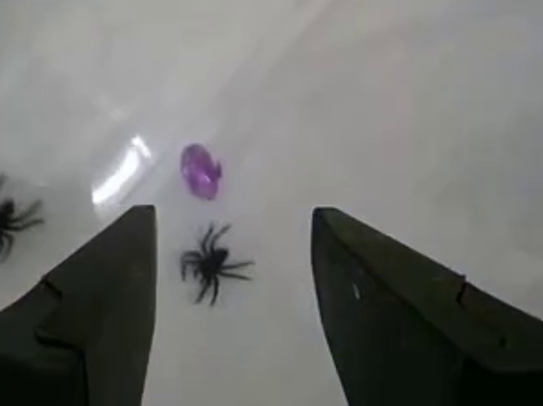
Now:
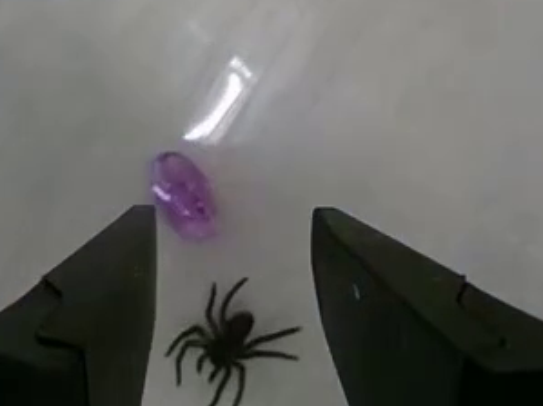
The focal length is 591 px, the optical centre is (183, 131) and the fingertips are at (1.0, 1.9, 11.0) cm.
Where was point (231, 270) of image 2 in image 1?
[223, 220]
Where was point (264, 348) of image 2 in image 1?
[231, 272]
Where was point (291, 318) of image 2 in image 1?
[251, 255]
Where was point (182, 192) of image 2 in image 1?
[200, 169]
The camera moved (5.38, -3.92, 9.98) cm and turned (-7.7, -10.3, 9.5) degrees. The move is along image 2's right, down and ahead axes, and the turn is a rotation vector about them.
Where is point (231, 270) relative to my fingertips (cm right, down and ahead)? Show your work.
Same point in image 1: (223, 220)
Lens distortion: small
Without the rotation = (223, 220) rotated by (7.7, 10.3, -9.5) degrees = (339, 125)
Disparity in y = 125 - 270 = -145 px
Pixels from centre = 125 - 131 = -6 px
Depth = (focal length * move down - pixels from centre * move ahead) / disparity = (591 * (-3.92) - (-6) * 9.98) / (-145) = (-2316.72 - (-59.88)) / (-145) = -2256.84 / (-145) = 15.6 cm
Right of the camera = (x - centre x) * depth / focal length = (231 - 183) * 15.6 / 591 = 1.3 cm
Down from the camera = (y - centre y) * depth / focal length = (270 - 131) * 15.6 / 591 = 3.7 cm
From the fingertips = (right, down, depth) - fingertips = (1.3, 3.7, 15.6) - (1.0, 1.9, 11.0) = (0.3, 1.8, 4.6) cm
Between the fingers? no
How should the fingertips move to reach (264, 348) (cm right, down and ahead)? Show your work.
Same point in image 1: (231, 272)
Lens distortion: small
Without the rotation = (231, 272) rotated by (7.7, 10.3, -9.5) degrees = (355, 175)
Disparity in y = 175 - 348 = -173 px
Pixels from centre = 175 - 131 = 44 px
Depth = (focal length * move down - pixels from centre * move ahead) / disparity = (591 * (-3.92) - 44 * 9.98) / (-173) = (-2316.72 - 439.12) / (-173) = -2755.84 / (-173) = 15.9 cm
Right of the camera = (x - centre x) * depth / focal length = (264 - 183) * 15.9 / 591 = 2.2 cm
Down from the camera = (y - centre y) * depth / focal length = (348 - 131) * 15.9 / 591 = 5.8 cm
From the fingertips = (right, down, depth) - fingertips = (2.2, 5.8, 15.9) - (1.0, 1.9, 11.0) = (1.2, 3.9, 4.9) cm
Between the fingers? no
